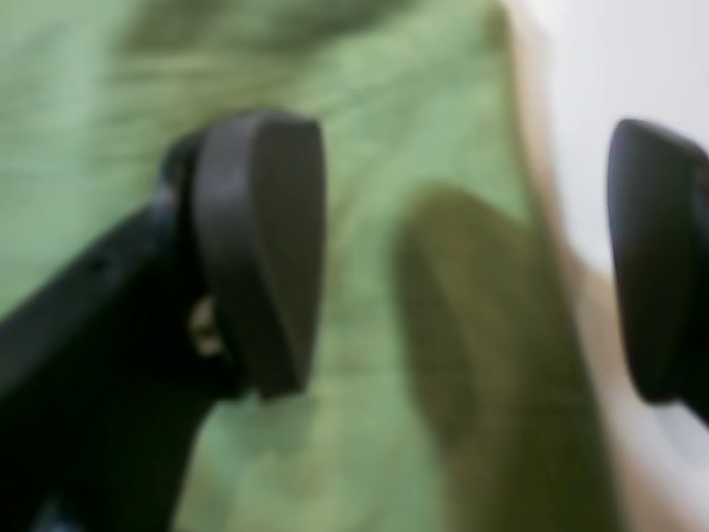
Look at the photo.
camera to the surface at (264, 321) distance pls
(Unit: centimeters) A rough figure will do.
Roughly 9 centimeters.
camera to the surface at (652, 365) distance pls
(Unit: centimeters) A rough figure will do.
Roughly 9 centimeters.
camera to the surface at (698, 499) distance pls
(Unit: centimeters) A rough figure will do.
Roughly 12 centimeters.
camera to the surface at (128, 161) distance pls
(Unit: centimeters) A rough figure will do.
Roughly 14 centimeters.
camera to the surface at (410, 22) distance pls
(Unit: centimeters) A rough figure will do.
Roughly 14 centimeters.
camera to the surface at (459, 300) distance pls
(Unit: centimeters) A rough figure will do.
Roughly 13 centimeters.
